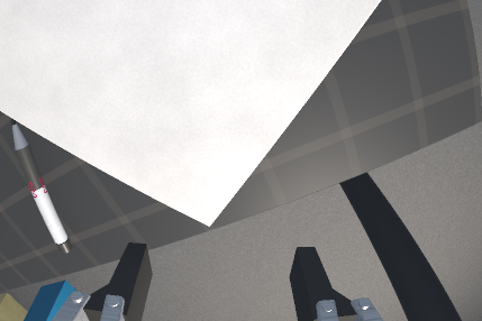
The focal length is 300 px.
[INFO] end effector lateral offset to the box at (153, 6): left 0.9 inches
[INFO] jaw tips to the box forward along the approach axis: 0.4 inches
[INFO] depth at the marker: 7.7 inches
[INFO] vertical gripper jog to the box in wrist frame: up 4.2 inches
